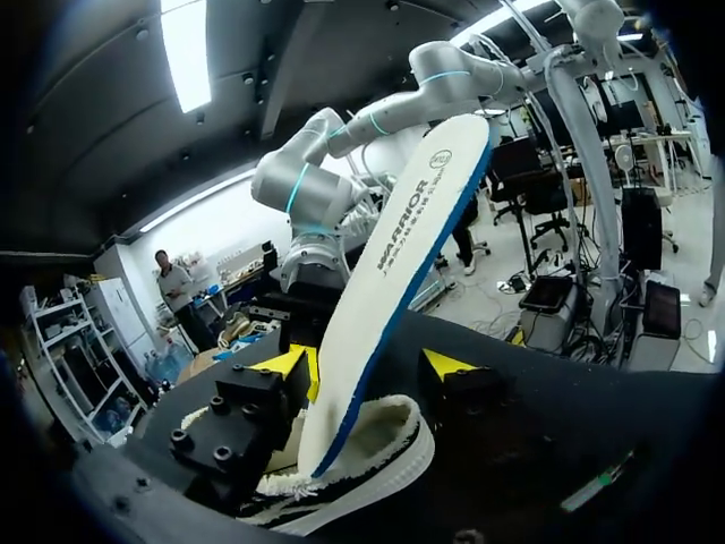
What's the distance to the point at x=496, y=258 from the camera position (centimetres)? 215 centimetres
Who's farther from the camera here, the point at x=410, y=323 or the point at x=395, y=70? The point at x=395, y=70
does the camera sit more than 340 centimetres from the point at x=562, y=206 Nope
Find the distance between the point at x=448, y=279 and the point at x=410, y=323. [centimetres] 187 centimetres
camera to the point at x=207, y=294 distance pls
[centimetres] 357 centimetres
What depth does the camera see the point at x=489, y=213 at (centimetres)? 352 centimetres
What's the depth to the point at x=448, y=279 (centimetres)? 211 centimetres
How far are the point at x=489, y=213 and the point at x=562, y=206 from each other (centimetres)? 206 centimetres
